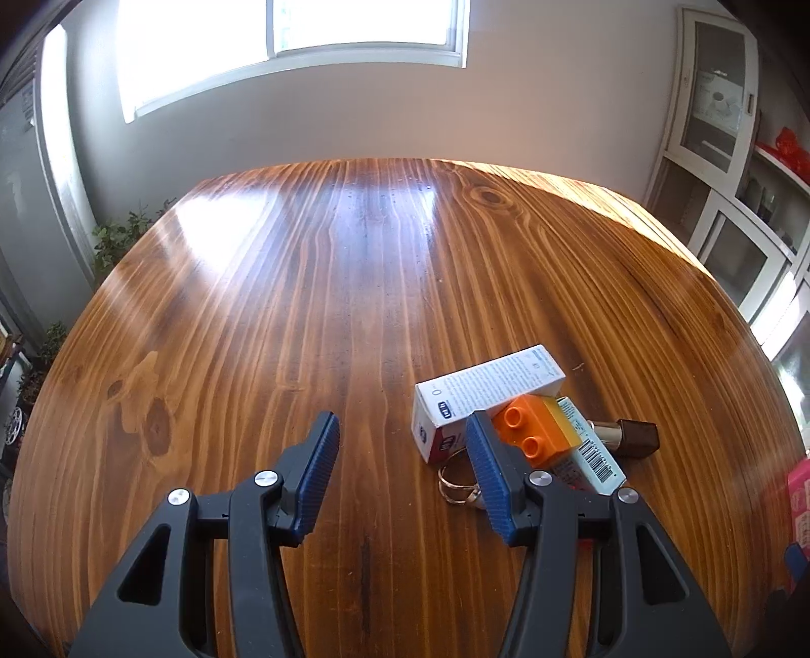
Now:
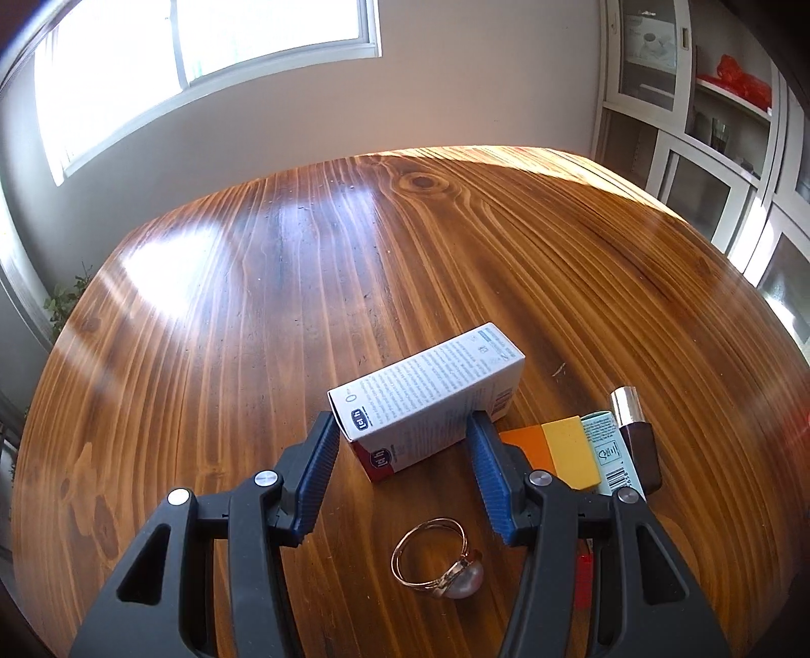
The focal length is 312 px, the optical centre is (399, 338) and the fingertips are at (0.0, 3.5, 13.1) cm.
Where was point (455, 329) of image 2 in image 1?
[505, 321]
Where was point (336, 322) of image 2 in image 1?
[413, 302]
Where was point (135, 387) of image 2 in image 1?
[213, 314]
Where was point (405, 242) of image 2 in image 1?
[472, 244]
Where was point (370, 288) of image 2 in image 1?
[441, 277]
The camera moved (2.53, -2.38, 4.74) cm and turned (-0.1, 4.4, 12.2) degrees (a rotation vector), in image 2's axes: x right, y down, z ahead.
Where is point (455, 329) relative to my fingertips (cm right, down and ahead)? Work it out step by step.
In image 1: (505, 321)
Lens distortion: too large to triangulate
Depth ≈ 19.3 cm
Right of the camera = (x − centre x) × depth / focal length = (455 − 399) × 19.3 / 312 = 3.5 cm
Down from the camera = (y − centre y) × depth / focal length = (329 − 338) × 19.3 / 312 = -0.6 cm
From the fingertips = (right, down, depth) − fingertips = (3.5, -0.6, 19.3) − (0.0, 3.5, 13.1) = (3.5, -4.1, 6.2) cm
Between the fingers? no
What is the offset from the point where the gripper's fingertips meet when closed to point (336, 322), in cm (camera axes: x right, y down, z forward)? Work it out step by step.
In image 1: (413, 302)
Lens distortion: small
Corrected for the turn = (413, 302) rotated by (0.1, -4.4, -12.2) degrees = (381, 302)
Parallax in x = 381 − 336 = 45 px
Pixels from centre = 381 − 399 = -18 px
Depth = (focal length × move right − pixels from centre × move ahead) / parallax = (312 × 2.53 − (-18) × 4.74) / 45 = (789.36 − (-85.32)) / 45 = 874.68 / 45 = 19.4 cm
Right of the camera = (x − centre x) × depth / focal length = (336 − 399) × 19.4 / 312 = -3.9 cm
Down from the camera = (y − centre y) × depth / focal length = (322 − 338) × 19.4 / 312 = -1.0 cm
From the fingertips = (right, down, depth) − fingertips = (-3.9, -1.0, 19.4) − (0.0, 3.5, 13.1) = (-3.9, -4.5, 6.3) cm
Between the fingers? no
